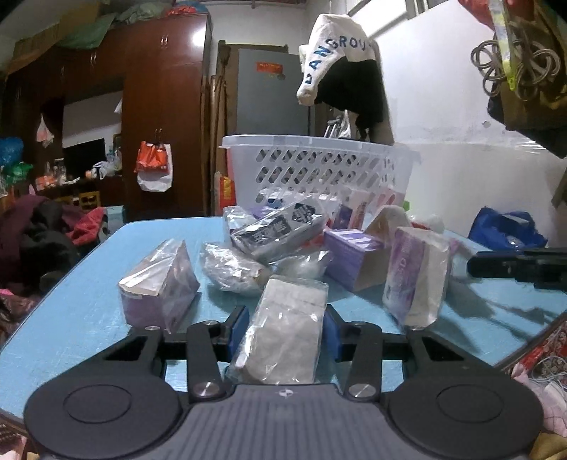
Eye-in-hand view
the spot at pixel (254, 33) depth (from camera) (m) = 2.19
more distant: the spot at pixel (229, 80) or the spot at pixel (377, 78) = spot at pixel (229, 80)
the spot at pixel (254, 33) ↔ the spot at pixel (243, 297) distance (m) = 3.19
